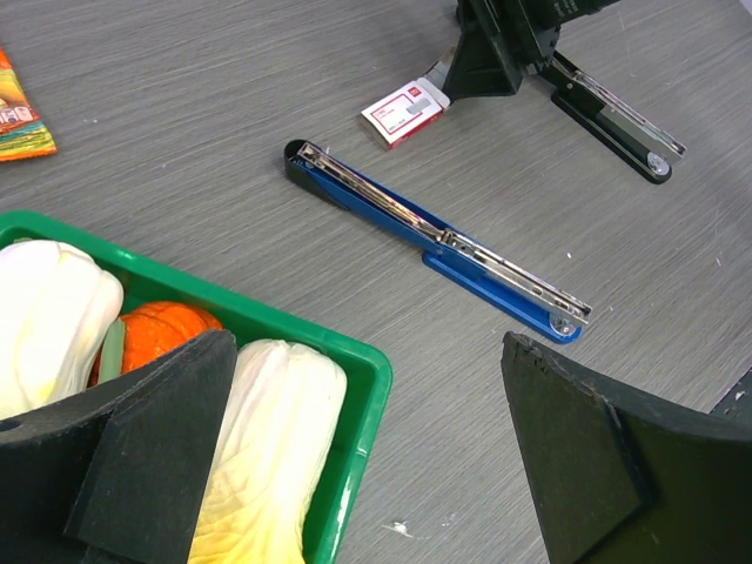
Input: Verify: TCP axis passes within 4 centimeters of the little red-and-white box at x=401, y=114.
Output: no
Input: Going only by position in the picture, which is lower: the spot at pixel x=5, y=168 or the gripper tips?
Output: the gripper tips
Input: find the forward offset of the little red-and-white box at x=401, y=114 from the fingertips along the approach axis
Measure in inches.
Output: about 11.6 inches
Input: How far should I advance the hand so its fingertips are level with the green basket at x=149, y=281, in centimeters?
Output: about 9.2 centimeters
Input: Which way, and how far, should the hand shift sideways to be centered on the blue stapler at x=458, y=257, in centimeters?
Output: right by 7.0 centimeters
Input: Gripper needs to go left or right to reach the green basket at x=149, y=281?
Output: left
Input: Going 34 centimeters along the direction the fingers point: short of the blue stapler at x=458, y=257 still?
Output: no
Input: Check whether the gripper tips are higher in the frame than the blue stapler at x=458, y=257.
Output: no
